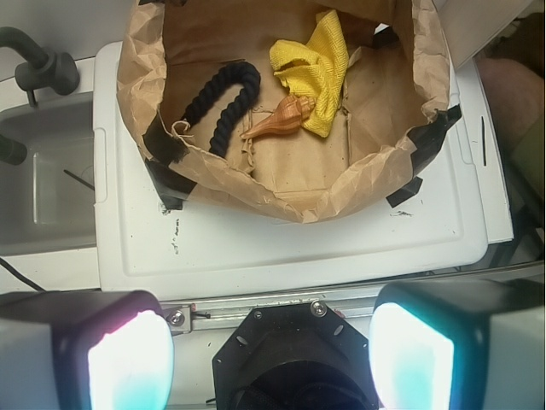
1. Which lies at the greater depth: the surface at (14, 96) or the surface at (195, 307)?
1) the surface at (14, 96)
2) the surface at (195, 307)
1
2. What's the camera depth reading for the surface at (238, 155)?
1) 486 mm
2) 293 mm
2
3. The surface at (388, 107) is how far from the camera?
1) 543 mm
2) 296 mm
2
